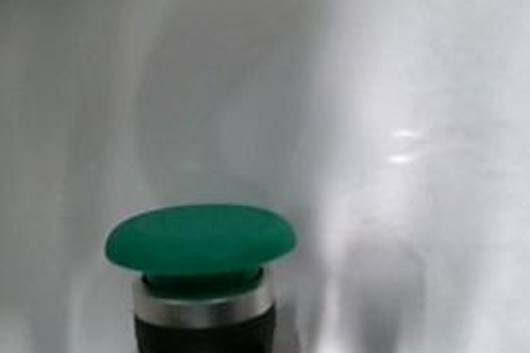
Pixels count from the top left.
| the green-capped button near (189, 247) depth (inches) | 6 |
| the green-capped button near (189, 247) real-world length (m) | 0.04 |
